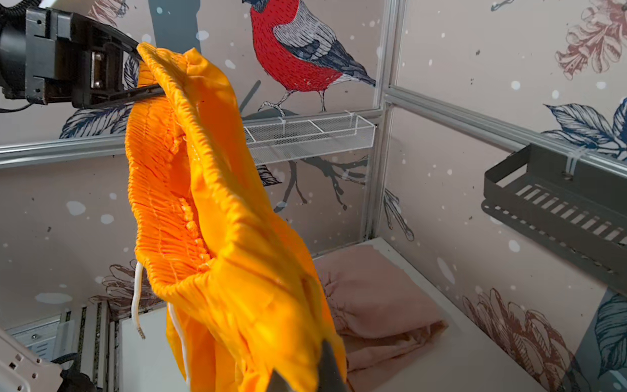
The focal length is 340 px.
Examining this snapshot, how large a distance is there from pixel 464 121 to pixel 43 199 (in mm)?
857

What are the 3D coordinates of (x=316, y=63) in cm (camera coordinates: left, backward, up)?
(-0.8, -78.4, 29.8)

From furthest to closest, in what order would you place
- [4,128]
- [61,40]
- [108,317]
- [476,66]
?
1. [108,317]
2. [476,66]
3. [4,128]
4. [61,40]

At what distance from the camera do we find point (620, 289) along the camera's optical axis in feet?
1.365

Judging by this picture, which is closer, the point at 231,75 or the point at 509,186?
the point at 509,186

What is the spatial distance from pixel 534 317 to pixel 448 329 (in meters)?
0.168

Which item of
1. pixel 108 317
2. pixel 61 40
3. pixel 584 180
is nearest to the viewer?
pixel 61 40

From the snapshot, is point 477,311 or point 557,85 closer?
point 557,85

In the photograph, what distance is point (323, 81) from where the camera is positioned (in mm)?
814

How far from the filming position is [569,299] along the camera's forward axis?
2.066 feet

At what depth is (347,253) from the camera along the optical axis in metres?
0.912

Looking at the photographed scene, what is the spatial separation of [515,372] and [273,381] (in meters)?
0.792

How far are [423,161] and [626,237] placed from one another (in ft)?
1.436

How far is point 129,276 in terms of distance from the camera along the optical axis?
79.5cm

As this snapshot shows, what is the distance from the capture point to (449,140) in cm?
77.6

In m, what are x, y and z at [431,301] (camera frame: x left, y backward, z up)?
(-0.258, -0.775, -0.212)

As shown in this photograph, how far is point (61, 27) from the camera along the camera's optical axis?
23.4 centimetres

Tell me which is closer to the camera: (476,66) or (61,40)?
(61,40)

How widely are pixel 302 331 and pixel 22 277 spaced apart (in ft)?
2.788

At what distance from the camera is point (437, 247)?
878 millimetres

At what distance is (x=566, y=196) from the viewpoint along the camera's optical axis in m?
0.537

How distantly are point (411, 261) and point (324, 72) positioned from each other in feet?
1.766

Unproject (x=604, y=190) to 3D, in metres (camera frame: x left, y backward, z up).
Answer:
(-0.419, -0.501, 0.010)
